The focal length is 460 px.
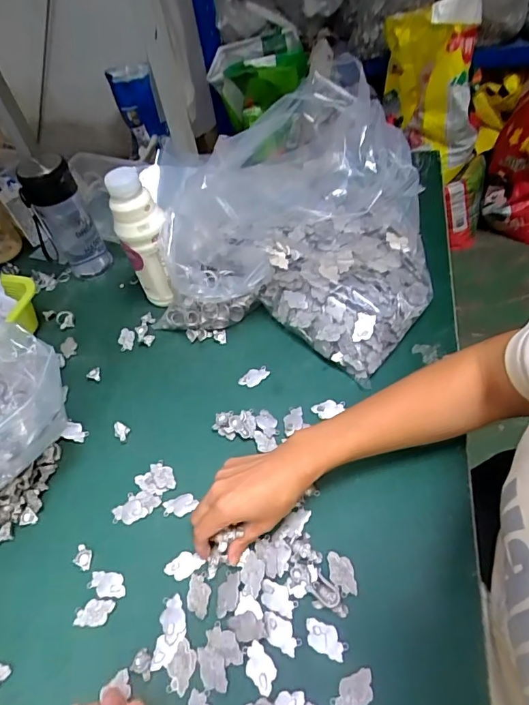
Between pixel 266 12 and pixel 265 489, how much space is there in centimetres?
187.5

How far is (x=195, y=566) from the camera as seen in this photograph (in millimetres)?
439

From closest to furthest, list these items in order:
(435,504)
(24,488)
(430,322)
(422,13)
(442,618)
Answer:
(442,618)
(435,504)
(24,488)
(430,322)
(422,13)

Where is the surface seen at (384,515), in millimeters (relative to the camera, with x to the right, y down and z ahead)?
(117, 158, 443)

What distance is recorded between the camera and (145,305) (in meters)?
0.69

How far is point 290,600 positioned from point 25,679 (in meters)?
0.24

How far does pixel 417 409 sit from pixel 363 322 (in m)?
0.15

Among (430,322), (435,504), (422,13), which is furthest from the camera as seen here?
(422,13)

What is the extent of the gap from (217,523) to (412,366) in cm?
29.9

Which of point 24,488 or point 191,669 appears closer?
point 191,669

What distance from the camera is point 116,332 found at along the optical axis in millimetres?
658

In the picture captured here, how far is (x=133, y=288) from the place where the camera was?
72.3cm

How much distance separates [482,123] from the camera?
1668mm

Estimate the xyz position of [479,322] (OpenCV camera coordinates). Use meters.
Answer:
(0.699, -0.096, 1.486)

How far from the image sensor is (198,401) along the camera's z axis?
0.56 m

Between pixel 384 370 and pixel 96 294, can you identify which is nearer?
pixel 384 370

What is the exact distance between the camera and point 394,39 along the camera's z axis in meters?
1.39

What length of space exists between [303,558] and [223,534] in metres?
0.08

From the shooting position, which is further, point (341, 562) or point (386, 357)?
point (386, 357)

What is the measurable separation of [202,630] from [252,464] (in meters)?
0.15

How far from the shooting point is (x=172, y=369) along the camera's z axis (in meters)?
0.61

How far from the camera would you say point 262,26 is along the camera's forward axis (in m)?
1.70

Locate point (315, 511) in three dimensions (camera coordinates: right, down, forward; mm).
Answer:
(50, 157, 454)
